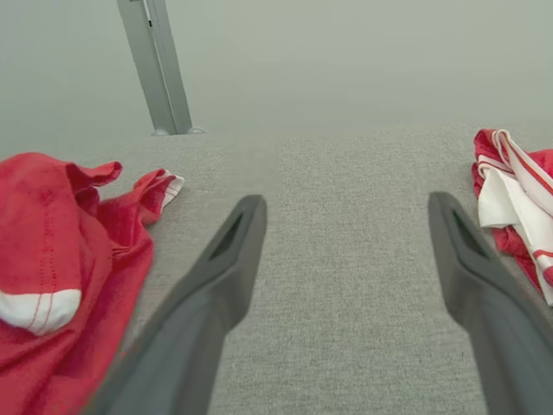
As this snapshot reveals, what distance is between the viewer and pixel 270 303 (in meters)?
0.24

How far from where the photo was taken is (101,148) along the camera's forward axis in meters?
0.45

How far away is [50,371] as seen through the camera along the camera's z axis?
20.7cm

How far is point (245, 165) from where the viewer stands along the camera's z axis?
0.38 metres

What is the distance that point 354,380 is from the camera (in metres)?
0.20

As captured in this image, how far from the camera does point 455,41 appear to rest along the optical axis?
25.25 inches

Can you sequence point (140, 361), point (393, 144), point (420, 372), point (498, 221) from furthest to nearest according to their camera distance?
point (393, 144), point (498, 221), point (420, 372), point (140, 361)

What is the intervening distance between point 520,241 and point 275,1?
555 mm

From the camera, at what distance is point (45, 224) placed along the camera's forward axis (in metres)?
0.23

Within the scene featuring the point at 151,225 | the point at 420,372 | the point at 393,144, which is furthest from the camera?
the point at 393,144

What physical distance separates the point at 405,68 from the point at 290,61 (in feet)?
0.67

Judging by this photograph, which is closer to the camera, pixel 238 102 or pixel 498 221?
pixel 498 221

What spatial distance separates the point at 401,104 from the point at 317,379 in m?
0.62

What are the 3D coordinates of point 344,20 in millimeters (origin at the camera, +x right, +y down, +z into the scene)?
(111, -310, 642)

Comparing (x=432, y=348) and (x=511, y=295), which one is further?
(x=432, y=348)

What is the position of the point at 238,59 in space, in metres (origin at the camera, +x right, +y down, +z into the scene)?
(-0.067, -0.256, 0.699)

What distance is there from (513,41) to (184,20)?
0.56m

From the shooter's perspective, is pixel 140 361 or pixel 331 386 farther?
pixel 331 386

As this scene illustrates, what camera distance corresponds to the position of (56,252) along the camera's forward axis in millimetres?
223

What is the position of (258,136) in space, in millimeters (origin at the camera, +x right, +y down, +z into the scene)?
(-19, -76, 435)

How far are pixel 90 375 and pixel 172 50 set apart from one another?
60.5 cm

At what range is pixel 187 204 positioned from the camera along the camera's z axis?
32.9cm

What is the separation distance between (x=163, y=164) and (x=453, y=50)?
0.54m
